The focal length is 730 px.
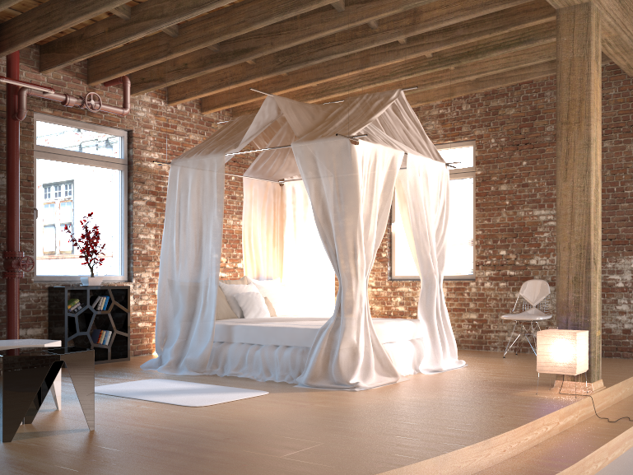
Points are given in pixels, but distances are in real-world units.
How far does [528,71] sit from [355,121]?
3.35m

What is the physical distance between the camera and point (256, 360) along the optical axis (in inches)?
259

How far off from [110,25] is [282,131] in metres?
2.01

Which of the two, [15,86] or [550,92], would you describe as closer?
[15,86]

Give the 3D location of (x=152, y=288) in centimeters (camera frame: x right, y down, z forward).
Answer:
(-199, 63, 885)

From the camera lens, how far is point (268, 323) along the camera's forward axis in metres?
6.89

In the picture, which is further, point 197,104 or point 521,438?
point 197,104

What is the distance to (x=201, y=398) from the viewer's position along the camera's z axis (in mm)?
5431

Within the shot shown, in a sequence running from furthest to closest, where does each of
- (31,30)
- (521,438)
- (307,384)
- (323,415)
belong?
1. (31,30)
2. (307,384)
3. (323,415)
4. (521,438)

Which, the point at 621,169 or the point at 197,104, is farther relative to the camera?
the point at 197,104

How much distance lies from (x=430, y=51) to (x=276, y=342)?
3459 millimetres

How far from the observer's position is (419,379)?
6465 mm

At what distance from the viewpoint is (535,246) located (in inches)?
344

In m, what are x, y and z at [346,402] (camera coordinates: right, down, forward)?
(0.23, 1.22, 5.27)

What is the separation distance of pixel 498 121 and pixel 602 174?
1.47m

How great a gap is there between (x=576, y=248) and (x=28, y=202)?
5.39 meters

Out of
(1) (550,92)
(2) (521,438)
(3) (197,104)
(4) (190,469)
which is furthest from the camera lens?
(3) (197,104)

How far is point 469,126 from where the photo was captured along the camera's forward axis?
30.6ft

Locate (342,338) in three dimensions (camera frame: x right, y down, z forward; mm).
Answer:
(223, 843, 5996)

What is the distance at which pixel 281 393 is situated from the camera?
5712 mm

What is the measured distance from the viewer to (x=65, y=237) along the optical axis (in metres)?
8.02

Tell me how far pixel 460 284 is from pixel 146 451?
616 cm

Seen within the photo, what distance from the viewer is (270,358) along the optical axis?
21.3 ft
